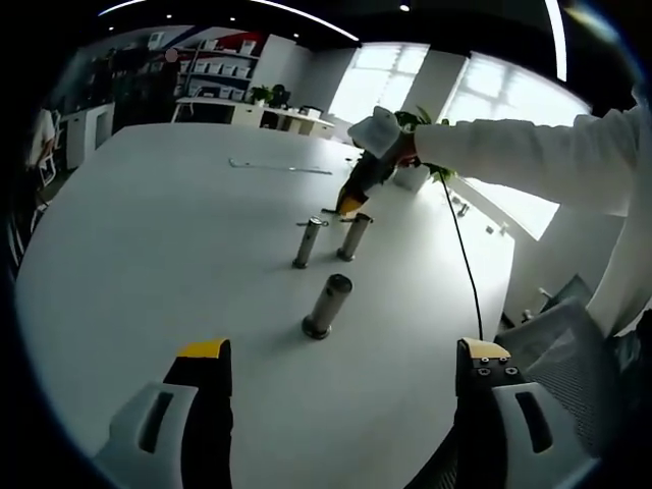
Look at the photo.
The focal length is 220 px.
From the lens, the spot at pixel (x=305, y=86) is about 413.7 centimeters away.
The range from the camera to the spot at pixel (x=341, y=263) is 28.8 centimeters.
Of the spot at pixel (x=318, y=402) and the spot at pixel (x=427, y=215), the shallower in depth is the spot at pixel (x=318, y=402).
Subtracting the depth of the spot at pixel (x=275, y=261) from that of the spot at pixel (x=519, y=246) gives 145.0 centimeters.
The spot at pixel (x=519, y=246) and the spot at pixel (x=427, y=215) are 190.6 centimeters apart.
